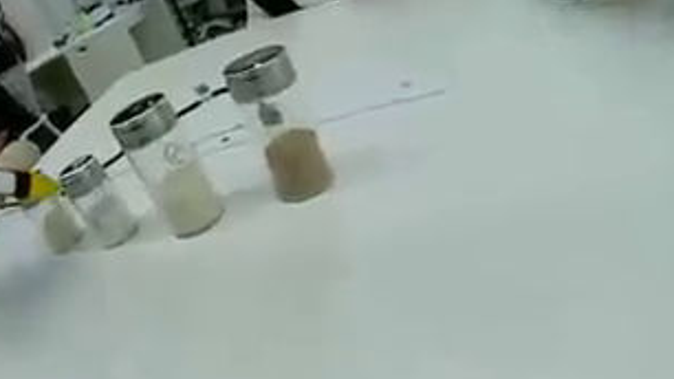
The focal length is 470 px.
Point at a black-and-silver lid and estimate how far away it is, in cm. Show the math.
Position in the image: (258, 76)
Endpoints: (227, 86), (290, 62)
Size in pixels = sqrt((290 - 227)**2 + (86 - 62)**2) = 67 px
Physical size ~ 5.2 cm
Depth = focal length * physical size / size in pixels = 470 * 5.2 / 67 = 36.5 cm
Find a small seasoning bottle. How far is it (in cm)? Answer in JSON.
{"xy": [89, 186], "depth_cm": 41.3}
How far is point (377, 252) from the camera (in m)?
0.311
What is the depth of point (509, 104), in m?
0.391
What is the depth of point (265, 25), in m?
0.999
